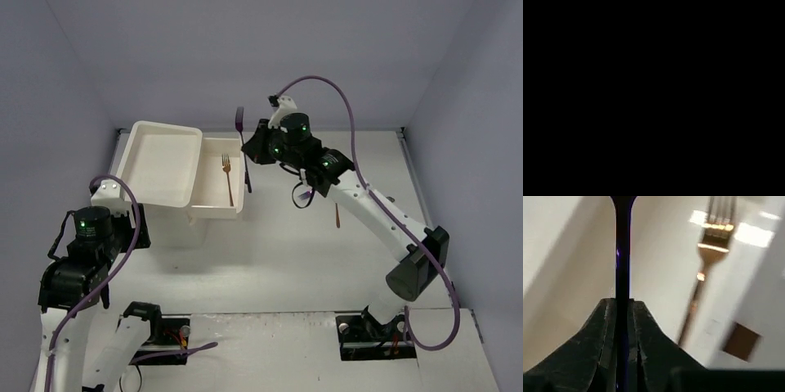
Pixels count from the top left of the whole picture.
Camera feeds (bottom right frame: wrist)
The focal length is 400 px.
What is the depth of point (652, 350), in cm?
9.3
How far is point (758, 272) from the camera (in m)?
0.247
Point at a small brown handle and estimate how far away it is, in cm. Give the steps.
Pixel: (738, 339)
Endpoints: (734, 355), (748, 328)
Apparent span = sqrt((748 - 734)^2 + (355 - 328)^2) = 30 px
True span: about 2.0 cm
Depth = focal length * true span / apparent span = 400 * 2.0 / 30 = 26.7 cm
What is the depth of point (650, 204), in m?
0.355
